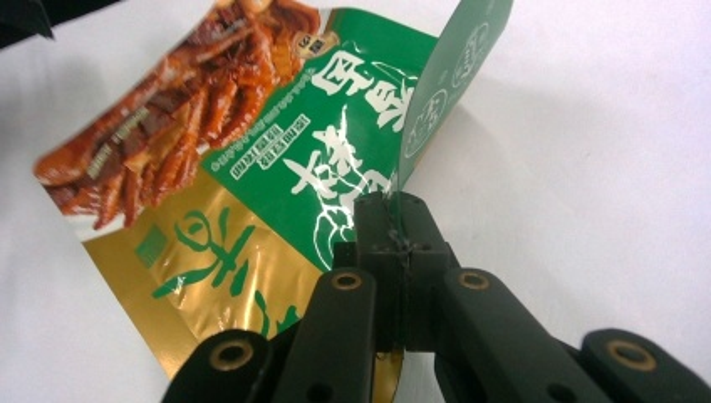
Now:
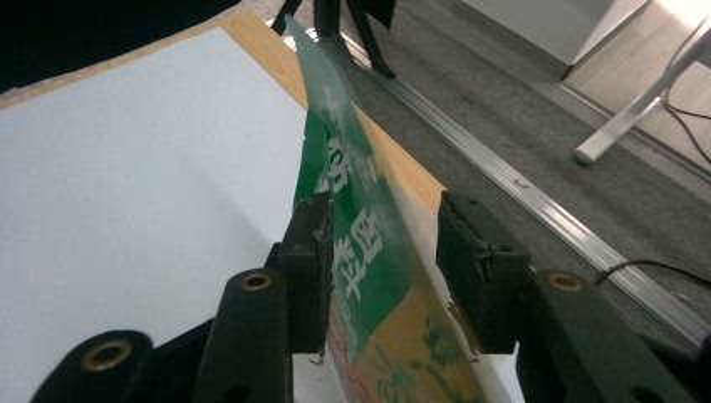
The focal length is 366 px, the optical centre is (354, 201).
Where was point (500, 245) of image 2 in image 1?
on the gripper
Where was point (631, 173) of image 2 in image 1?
out of view
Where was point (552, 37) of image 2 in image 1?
out of view
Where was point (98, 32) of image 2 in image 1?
out of view
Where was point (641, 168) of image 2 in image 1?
out of view
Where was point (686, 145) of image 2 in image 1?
out of view
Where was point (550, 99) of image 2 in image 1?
out of view
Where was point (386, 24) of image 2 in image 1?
out of view
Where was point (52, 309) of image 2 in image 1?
[457, 180]
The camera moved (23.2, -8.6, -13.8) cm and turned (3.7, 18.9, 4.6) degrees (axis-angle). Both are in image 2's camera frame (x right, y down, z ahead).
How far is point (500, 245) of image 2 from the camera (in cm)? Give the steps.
Same point in image 1: it moves with the camera, so can't triangulate
Depth by eye ≈ 7.5 cm
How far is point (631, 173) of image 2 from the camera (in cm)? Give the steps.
Same point in image 1: out of view, so can't triangulate
Depth by eye ≈ 120.0 cm
